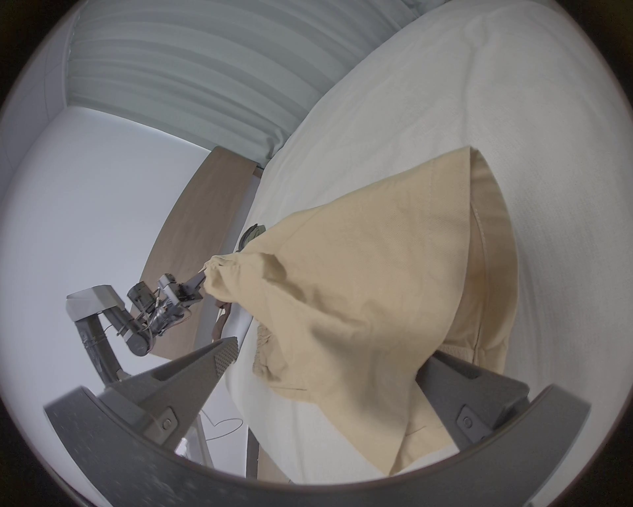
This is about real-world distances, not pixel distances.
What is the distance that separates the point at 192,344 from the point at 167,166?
4.077 ft

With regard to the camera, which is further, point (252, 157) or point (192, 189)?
point (252, 157)

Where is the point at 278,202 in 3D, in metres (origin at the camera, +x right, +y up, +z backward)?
(-0.131, 0.178, -0.572)

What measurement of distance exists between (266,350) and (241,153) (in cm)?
141.2

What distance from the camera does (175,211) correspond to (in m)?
0.870

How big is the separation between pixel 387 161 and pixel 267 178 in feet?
3.151

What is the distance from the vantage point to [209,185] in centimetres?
104.1

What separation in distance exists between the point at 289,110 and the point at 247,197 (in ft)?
2.293

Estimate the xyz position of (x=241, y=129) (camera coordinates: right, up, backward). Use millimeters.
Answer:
(-551, 909, -1023)

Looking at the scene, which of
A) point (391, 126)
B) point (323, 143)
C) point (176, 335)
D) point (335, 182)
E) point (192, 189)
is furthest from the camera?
point (192, 189)

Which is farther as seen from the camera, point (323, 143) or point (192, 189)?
point (192, 189)

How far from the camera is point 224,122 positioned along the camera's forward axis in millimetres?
951

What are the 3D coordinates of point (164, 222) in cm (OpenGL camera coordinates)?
(-98.3, 20.3, -87.0)

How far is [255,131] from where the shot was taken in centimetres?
104.5

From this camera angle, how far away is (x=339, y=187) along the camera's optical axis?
280mm

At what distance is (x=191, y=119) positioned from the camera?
878 millimetres

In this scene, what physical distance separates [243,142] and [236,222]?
631 mm

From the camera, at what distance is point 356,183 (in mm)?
240

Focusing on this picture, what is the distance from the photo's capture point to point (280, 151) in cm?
110.3

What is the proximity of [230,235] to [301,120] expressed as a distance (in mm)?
935

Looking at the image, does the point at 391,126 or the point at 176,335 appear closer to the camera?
the point at 391,126

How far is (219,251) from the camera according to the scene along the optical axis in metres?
0.977

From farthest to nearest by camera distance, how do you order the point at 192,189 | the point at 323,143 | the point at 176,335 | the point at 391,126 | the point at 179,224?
the point at 192,189, the point at 179,224, the point at 176,335, the point at 323,143, the point at 391,126
